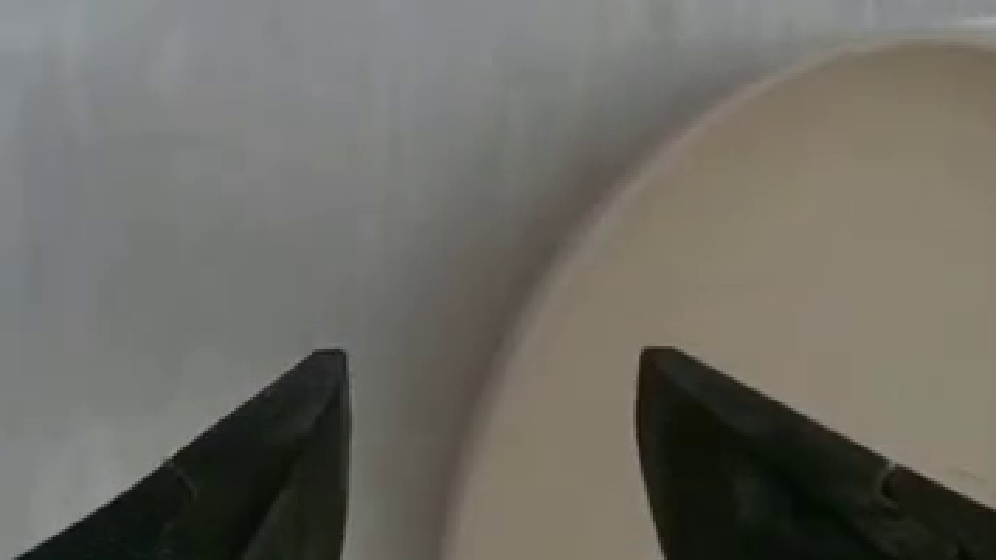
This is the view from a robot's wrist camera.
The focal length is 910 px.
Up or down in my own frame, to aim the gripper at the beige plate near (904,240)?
Down
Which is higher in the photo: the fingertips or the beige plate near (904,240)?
The beige plate near (904,240)
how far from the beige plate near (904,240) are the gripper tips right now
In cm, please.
Around 16.0 centimetres
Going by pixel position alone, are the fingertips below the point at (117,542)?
No
